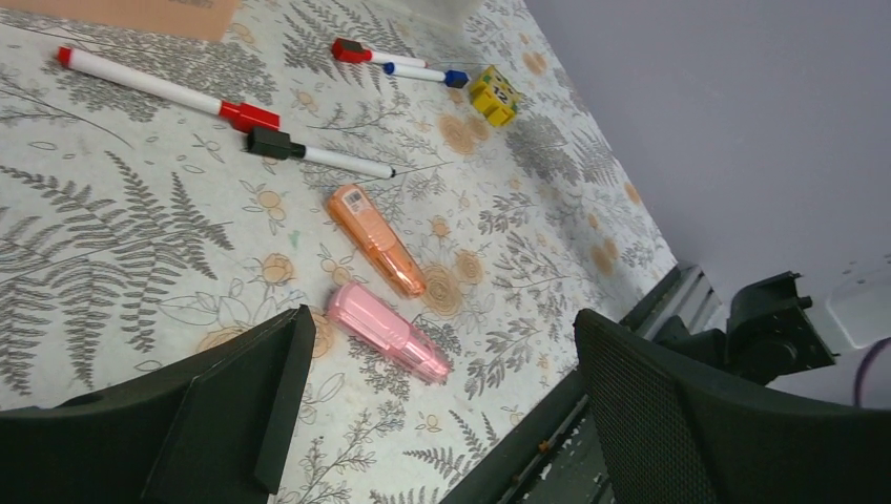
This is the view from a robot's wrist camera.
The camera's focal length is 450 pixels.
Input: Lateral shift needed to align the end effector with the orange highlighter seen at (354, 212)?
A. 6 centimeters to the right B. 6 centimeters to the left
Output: B.
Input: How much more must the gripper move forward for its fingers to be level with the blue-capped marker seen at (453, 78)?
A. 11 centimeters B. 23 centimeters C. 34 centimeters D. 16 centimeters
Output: C.
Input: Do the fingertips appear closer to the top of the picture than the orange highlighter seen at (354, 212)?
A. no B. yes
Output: A.
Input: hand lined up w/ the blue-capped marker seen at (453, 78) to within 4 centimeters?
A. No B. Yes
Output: A.
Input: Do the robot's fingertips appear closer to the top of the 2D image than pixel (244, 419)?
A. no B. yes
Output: B.
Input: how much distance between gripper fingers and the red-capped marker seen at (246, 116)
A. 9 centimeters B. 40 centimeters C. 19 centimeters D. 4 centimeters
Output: C.
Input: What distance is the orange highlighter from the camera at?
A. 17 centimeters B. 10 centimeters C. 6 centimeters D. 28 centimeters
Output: D.
